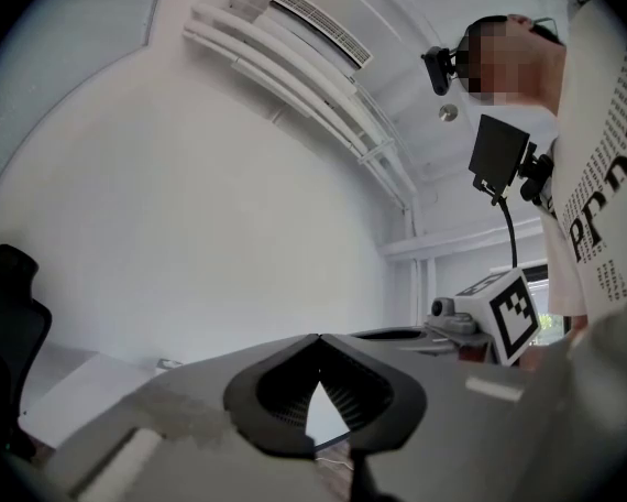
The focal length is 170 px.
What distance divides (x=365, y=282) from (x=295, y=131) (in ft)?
5.38

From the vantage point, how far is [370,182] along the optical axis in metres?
2.07

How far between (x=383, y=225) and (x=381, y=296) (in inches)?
36.03

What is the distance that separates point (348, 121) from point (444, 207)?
148.3cm

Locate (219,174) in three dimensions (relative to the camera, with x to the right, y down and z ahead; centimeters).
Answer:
(-59.2, -47.9, 90.7)

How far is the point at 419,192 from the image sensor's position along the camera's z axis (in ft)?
6.28

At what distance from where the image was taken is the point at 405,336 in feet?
0.51

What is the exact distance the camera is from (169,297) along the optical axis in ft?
2.15

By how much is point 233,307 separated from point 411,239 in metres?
1.70

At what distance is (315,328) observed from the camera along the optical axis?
114.8 cm

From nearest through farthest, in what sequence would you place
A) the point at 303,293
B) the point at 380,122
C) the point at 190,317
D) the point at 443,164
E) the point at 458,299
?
the point at 458,299, the point at 190,317, the point at 303,293, the point at 380,122, the point at 443,164

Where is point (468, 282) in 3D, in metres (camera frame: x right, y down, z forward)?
(1.609, 0.337, 1.349)

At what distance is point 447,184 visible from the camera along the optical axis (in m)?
1.70

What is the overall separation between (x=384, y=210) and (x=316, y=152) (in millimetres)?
1224

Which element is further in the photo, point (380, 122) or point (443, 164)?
point (443, 164)

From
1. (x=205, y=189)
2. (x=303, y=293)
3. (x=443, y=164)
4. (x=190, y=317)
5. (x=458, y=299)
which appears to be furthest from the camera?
(x=443, y=164)

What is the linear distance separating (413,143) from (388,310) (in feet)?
6.94

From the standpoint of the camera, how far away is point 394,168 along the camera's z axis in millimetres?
1555

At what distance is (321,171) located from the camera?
149.6 centimetres

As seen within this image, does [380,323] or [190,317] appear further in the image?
[380,323]

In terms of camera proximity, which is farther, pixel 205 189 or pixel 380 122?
pixel 380 122

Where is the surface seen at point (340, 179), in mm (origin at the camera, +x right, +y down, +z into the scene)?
(285, -751, 1657)

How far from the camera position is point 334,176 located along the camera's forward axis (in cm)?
161.0
